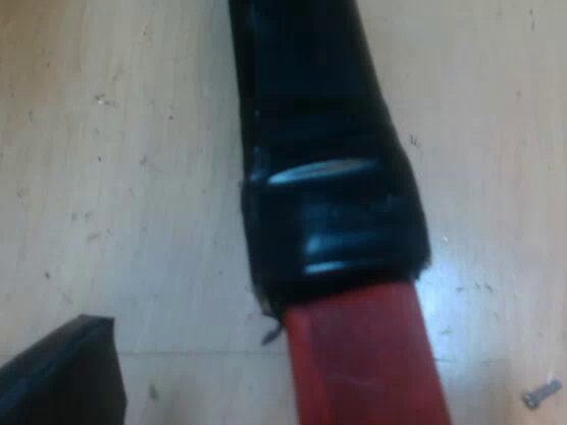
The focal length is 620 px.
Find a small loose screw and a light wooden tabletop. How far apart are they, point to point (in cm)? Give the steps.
Small loose screw: pixel (542, 391), depth ≈ 20.0 cm
Light wooden tabletop: pixel (121, 156), depth ≈ 23.0 cm
Gap across the image ≈ 16.5 cm
Depth gap = 23.0 - 20.0 = 3.0 cm
Distance = √(gap across the image² + depth gap²) = √(16.5² + 3.0²) = 16.8 cm
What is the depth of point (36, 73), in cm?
24.2
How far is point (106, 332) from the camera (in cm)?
11.5
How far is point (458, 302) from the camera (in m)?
0.21
